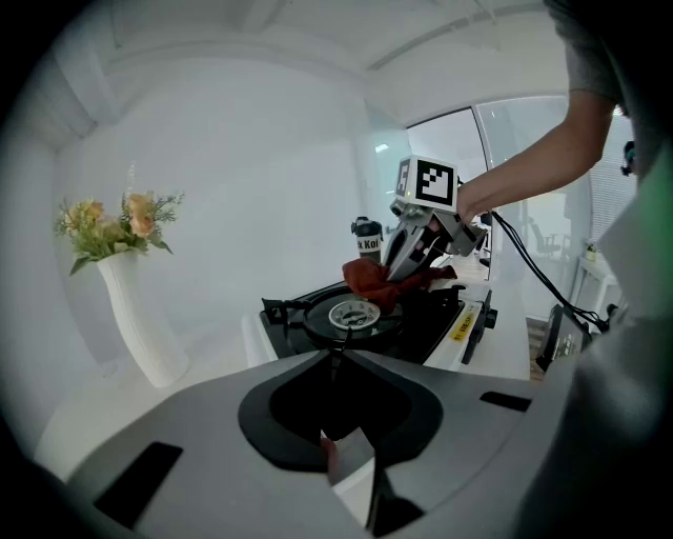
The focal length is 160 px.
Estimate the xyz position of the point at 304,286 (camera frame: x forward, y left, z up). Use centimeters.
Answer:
(101.9, 20.8, -9.1)

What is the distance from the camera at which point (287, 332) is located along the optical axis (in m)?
0.181

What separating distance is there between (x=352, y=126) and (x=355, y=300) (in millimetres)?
1520

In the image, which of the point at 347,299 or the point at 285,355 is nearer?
the point at 285,355

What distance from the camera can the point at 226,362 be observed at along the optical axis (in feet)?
0.766

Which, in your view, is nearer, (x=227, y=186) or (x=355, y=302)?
(x=355, y=302)

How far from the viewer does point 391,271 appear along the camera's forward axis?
0.759ft

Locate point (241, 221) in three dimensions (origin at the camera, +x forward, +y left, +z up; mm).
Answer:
(746, 502, 272)

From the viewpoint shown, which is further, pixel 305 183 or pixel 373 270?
pixel 305 183

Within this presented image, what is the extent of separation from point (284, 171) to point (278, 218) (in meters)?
0.299

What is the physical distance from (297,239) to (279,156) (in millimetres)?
525

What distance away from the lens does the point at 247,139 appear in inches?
26.22

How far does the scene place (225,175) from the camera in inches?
25.56

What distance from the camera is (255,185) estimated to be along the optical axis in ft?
2.468

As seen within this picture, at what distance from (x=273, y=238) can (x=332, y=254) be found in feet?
1.396

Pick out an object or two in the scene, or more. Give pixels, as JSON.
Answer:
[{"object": "vase", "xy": [136, 316]}]

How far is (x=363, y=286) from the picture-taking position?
23.1 centimetres

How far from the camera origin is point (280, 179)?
82.8cm
